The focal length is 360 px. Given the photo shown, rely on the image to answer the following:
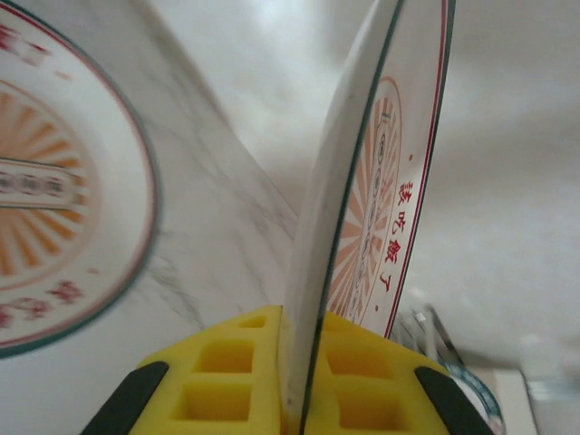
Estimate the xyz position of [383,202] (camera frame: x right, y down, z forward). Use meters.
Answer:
(0.045, -0.006, 0.166)

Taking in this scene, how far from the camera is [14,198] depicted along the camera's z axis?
0.654 feet

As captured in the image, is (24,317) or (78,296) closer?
(24,317)

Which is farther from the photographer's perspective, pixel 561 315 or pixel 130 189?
pixel 561 315

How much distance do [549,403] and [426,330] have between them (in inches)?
14.64

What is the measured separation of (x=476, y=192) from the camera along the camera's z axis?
429 millimetres

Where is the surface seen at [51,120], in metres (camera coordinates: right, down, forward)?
(-0.155, -0.062, 0.228)

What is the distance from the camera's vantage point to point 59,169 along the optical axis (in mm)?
225

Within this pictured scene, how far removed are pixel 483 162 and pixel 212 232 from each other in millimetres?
308

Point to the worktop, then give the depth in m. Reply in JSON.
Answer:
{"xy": [227, 217], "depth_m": 0.381}

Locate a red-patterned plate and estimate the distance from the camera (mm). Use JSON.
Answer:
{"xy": [385, 180], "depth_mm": 159}

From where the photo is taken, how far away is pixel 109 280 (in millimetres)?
223

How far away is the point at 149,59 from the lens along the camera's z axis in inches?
13.33

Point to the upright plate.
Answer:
(362, 180)

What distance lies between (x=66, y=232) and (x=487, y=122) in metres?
0.386

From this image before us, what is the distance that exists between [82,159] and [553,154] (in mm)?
442

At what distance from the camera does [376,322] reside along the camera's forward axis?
188mm

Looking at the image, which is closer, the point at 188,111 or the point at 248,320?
the point at 248,320

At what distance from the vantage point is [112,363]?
0.237 meters

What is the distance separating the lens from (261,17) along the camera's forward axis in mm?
328
